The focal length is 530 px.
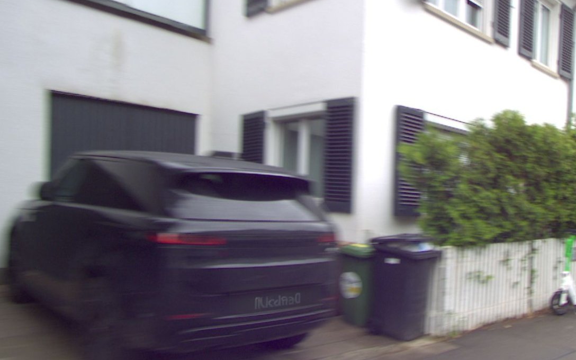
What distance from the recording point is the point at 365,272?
599 centimetres

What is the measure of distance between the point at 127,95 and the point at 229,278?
5.82m

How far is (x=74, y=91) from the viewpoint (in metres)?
8.34

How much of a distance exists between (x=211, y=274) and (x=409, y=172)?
3263mm

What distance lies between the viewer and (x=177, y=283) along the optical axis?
3697 millimetres

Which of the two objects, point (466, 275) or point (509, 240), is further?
point (509, 240)

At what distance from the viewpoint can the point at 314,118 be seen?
830cm

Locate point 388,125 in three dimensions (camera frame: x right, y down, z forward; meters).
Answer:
(1.41, -0.74, 7.24)

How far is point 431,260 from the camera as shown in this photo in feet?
18.6

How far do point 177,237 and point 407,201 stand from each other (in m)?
4.25

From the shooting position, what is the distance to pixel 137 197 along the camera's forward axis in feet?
13.7

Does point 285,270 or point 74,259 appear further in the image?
point 74,259

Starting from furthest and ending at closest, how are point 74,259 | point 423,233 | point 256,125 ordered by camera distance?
1. point 256,125
2. point 423,233
3. point 74,259

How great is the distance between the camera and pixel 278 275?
4.00 m

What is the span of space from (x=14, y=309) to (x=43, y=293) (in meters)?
1.13

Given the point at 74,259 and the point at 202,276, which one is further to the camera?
the point at 74,259

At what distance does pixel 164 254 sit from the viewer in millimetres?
3659

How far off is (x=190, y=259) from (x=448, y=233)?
3397 millimetres

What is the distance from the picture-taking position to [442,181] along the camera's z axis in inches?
240

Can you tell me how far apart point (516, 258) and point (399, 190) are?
179 centimetres

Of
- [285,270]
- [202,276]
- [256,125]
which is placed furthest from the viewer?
[256,125]

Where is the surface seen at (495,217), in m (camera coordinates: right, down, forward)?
(2.57, 0.44, 6.23)

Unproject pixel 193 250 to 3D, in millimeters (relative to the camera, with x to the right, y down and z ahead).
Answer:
(-644, 475, 3746)
